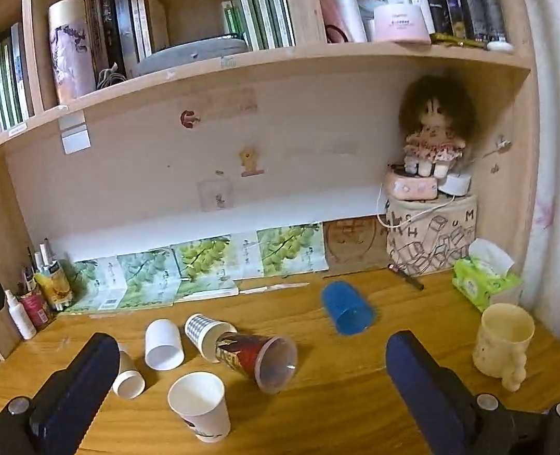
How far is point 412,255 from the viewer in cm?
64.2

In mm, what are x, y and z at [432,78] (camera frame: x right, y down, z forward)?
(352, -341, 617)

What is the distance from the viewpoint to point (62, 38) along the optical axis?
0.318m

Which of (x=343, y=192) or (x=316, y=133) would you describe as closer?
(x=316, y=133)

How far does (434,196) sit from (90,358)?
681 mm

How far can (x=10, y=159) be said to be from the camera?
1.999 feet

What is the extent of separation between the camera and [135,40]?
43.6 centimetres

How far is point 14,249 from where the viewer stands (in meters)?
0.613

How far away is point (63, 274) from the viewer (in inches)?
27.31

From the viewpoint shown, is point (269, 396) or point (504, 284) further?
point (504, 284)

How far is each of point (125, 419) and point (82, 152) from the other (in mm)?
585

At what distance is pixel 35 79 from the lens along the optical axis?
1.034ft

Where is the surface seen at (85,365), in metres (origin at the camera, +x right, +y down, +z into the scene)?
(-0.060, 0.043, 0.079)

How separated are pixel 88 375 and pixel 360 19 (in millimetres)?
487

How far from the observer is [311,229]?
2.479ft

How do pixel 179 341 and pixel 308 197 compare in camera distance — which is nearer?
pixel 179 341

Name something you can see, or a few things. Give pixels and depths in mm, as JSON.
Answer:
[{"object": "printed bag", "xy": [431, 238], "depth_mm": 630}, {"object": "blue cup", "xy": [348, 309], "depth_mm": 516}, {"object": "doll", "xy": [434, 129], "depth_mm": 600}, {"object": "cream mug", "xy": [503, 345], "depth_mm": 340}, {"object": "green tissue pack", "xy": [483, 277], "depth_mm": 503}]

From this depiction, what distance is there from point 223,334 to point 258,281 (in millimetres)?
254
